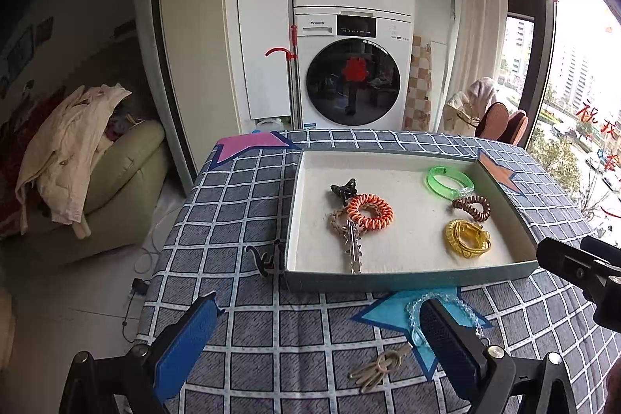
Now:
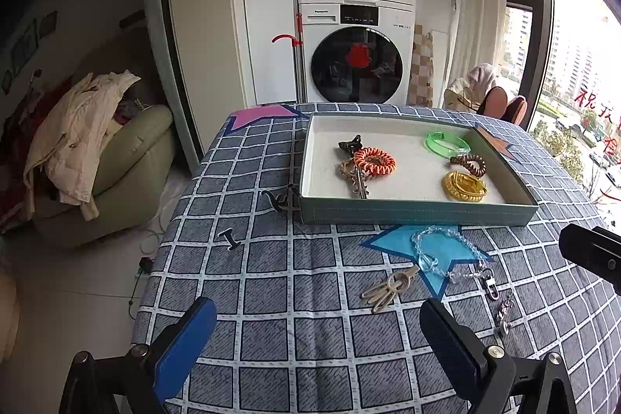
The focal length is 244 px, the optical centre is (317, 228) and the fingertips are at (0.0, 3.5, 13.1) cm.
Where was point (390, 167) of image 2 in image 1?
[387, 220]
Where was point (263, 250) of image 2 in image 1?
[248, 322]
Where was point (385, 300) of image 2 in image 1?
[373, 380]
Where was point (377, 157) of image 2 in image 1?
[372, 205]
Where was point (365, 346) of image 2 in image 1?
out of view
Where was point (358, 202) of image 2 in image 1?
[349, 276]
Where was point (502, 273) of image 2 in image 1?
[499, 338]
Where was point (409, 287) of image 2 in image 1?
[399, 365]
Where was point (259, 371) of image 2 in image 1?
out of view
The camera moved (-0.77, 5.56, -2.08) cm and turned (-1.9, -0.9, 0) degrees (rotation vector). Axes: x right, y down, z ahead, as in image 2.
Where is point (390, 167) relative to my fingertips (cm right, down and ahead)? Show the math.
Same point in image 1: (387, 220)
Lens distortion: too large to triangulate
Depth by eye: about 27.7 cm
Right of the camera: about 8.8 cm
Down from the camera: about -7.4 cm
Offset = (right, down, depth) - fingertips = (8.8, -7.4, 27.7) - (0.0, 3.5, 13.1) = (8.8, -10.9, 14.6) cm
If I closed now, would that point be between the fingertips? no
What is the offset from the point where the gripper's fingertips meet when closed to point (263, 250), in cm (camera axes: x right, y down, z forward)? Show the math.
Same point in image 1: (248, 322)
Lens distortion: too large to triangulate
Depth by eye: about 22.2 cm
Right of the camera = (x - centre x) * depth / focal length = (263 - 317) * 22.2 / 244 = -4.9 cm
Down from the camera = (y - centre y) * depth / focal length = (250 - 228) * 22.2 / 244 = 2.0 cm
Offset = (right, down, depth) - fingertips = (-4.9, 2.0, 22.2) - (0.0, 3.5, 13.1) = (-4.9, -1.5, 9.1) cm
If I closed now, would that point be between the fingertips? no
